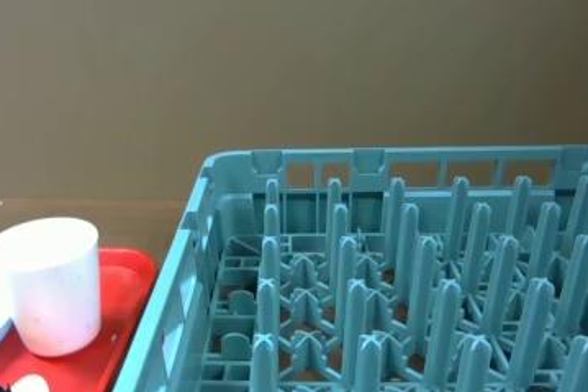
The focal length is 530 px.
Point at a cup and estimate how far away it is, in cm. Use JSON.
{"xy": [46, 250], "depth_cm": 37.4}
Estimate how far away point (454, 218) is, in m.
0.463
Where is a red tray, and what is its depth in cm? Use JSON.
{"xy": [79, 374], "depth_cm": 36.6}
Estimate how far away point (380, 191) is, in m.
0.492
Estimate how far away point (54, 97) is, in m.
0.622
